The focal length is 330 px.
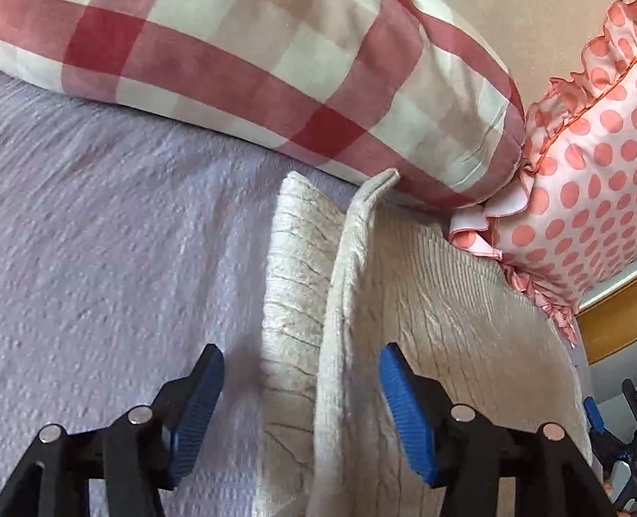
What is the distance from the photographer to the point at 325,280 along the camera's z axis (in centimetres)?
15.6

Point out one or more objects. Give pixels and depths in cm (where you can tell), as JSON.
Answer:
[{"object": "lilac bedspread", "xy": [39, 253], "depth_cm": 9.0}, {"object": "cream cable-knit sweater", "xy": [455, 349]}]

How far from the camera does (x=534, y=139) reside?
25.4 centimetres

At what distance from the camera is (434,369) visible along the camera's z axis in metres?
0.177

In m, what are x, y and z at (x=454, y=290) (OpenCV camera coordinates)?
(0.106, 0.024, 0.237)

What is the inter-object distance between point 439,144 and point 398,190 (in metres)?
0.046

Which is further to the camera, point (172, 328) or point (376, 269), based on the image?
point (376, 269)

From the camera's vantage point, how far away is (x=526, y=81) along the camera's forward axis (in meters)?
0.245

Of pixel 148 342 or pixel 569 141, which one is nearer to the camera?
pixel 148 342

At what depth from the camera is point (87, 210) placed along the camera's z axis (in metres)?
0.110

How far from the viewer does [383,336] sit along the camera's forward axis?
6.52 inches

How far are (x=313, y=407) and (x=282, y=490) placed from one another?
0.117 feet

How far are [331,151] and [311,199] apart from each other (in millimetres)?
33

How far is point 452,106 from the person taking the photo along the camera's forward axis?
0.572 ft

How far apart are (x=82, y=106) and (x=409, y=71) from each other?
0.178 m

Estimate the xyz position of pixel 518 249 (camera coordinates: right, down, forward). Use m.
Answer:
(0.210, -0.011, 0.298)

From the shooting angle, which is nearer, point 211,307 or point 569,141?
point 211,307

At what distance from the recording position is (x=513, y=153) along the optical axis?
0.693 feet
